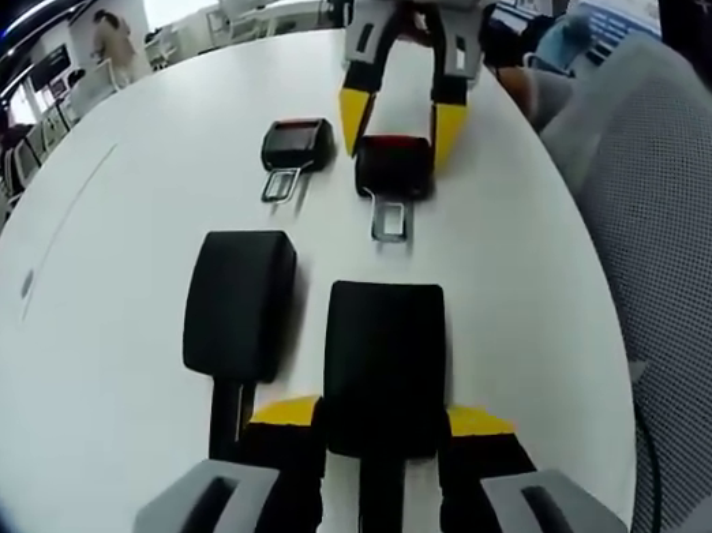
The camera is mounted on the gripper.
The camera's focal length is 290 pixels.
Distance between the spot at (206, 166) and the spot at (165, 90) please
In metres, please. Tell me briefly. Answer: Straight-line distance, the spot at (206, 166) to the spot at (165, 90): 0.367 metres.
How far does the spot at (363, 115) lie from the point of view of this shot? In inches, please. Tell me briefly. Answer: Along the camera's viewing axis, the spot at (363, 115) is 7.0 inches out.
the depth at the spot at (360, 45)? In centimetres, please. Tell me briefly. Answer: The z-distance from the camera to the spot at (360, 45) is 15.9 centimetres.
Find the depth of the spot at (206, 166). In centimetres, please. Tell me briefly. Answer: The z-distance from the camera to the spot at (206, 166) is 22.6 centimetres.
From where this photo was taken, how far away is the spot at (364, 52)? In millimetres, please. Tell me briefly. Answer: Looking through the camera, the spot at (364, 52) is about 161 millimetres away.
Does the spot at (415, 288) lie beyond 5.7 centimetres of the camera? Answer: yes
